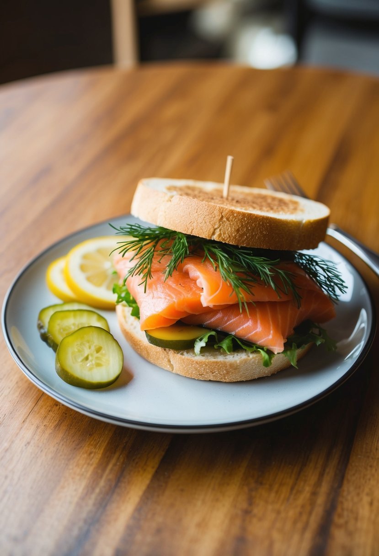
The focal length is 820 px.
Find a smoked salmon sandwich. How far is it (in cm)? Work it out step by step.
Location: (224, 280)
Edge pixels: (114, 256), (334, 301)
Size in the image = √((334 − 114)² + (301 − 256)²) = 225 px
True size ≈ 12.4 cm
Distance = focal length × true size / size in the image = 820 × 12.4 / 225 = 45.2 cm
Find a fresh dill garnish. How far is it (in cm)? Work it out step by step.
Location: (226, 262)
Edge pixels: (119, 243), (344, 283)
Size in the image = √((344 − 119)² + (283 − 243)²) = 229 px
True size ≈ 12.9 cm
Distance = focal length × true size / size in the image = 820 × 12.9 / 229 = 46.2 cm
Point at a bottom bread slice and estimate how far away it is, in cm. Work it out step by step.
Location: (202, 361)
Edge pixels: (124, 334), (285, 368)
Size in the image = √((285 − 124)² + (368 − 334)²) = 165 px
True size ≈ 8.8 cm
Distance = focal length × true size / size in the image = 820 × 8.8 / 165 = 43.7 cm
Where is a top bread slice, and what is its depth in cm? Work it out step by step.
Location: (231, 214)
Edge pixels: (133, 199), (326, 227)
Size in the image = √((326 − 133)² + (227 − 199)²) = 195 px
True size ≈ 11.0 cm
Distance = focal length × true size / size in the image = 820 × 11.0 / 195 = 46.3 cm
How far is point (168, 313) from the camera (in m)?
0.441
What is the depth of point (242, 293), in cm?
44.2
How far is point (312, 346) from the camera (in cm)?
45.9
